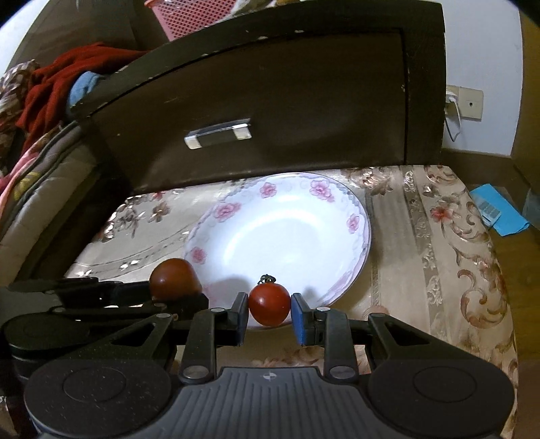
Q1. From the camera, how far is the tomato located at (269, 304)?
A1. Depth: 13.6 cm.

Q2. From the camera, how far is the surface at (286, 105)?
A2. Depth: 25.2 cm.

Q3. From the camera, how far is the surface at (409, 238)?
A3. Depth: 21.3 cm.

